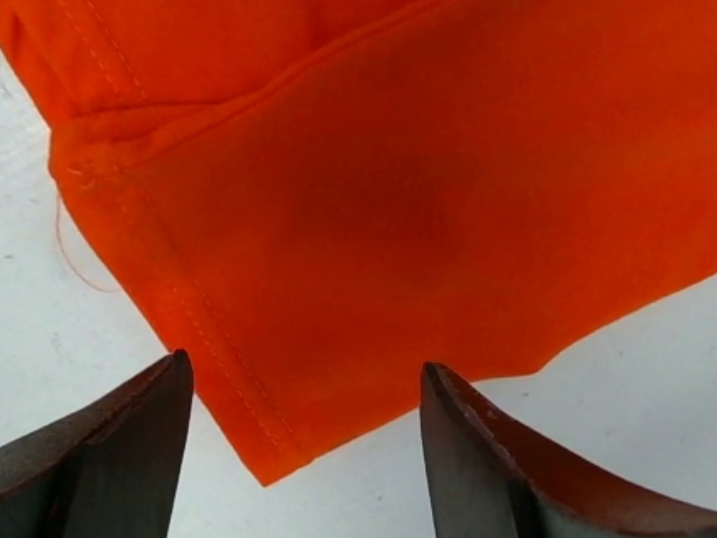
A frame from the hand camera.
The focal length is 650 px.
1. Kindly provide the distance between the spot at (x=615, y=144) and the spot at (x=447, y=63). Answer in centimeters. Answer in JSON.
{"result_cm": 5}
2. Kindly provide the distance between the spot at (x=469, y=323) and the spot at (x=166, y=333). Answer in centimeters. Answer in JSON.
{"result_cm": 9}
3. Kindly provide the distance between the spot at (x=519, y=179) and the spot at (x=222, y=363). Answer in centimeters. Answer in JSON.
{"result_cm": 10}
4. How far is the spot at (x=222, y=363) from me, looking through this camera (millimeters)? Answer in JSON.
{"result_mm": 196}
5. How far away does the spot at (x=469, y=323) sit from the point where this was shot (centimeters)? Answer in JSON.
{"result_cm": 20}
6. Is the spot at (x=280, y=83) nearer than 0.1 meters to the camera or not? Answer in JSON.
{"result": false}
